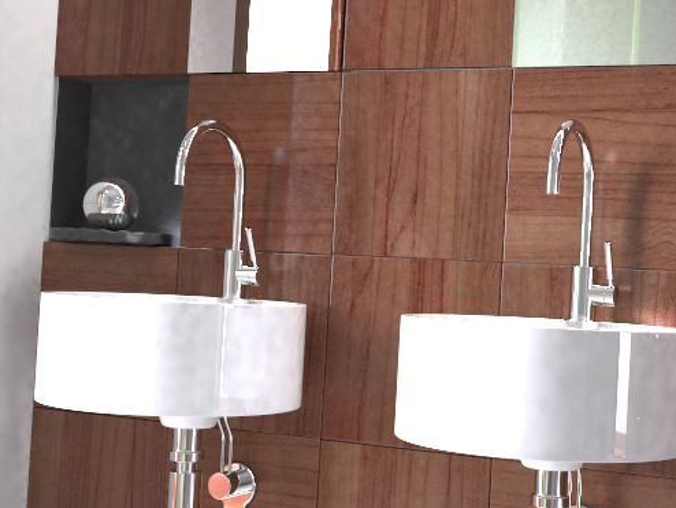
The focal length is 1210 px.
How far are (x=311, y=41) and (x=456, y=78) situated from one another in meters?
0.29

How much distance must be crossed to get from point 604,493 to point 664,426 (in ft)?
1.16

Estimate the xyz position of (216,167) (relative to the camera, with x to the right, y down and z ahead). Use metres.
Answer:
(-0.22, -0.16, 2.23)

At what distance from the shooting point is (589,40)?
1.90m

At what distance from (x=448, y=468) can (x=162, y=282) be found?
2.14 feet

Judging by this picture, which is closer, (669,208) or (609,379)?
(609,379)

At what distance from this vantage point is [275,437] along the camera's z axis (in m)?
2.14

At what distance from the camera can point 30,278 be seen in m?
2.39

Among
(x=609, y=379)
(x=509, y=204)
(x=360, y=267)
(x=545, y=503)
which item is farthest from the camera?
(x=360, y=267)

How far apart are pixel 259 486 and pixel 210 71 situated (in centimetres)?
75

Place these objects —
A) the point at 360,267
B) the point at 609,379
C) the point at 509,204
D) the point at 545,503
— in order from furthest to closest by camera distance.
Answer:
the point at 360,267 > the point at 509,204 > the point at 545,503 > the point at 609,379

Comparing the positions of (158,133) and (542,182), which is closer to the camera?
(542,182)

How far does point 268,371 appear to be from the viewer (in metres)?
1.87

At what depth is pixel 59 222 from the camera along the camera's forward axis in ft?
8.03

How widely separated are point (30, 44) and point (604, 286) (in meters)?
1.20

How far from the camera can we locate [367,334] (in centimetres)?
207

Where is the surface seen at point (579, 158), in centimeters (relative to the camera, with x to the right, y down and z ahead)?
(38, -15, 190)

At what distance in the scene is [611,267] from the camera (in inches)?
70.7

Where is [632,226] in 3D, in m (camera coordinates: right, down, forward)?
(0.46, -0.04, 1.85)

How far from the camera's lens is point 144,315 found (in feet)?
5.89

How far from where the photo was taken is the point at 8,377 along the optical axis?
2350 mm

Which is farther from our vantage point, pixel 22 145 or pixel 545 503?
pixel 22 145

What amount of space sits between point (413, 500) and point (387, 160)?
1.87 ft
